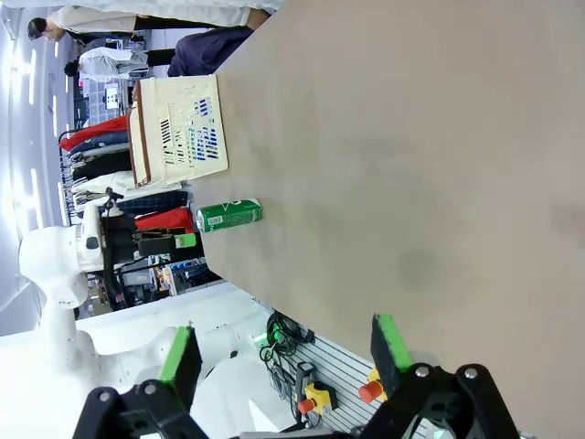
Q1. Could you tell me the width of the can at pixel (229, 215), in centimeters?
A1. ~5.2 cm.

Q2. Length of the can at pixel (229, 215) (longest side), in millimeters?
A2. ~137 mm.

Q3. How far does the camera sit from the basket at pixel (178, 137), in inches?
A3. ~28.8 in.

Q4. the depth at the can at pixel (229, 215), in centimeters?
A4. ~64.6 cm.

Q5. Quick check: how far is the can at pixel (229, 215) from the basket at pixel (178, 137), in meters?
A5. ~0.254 m.

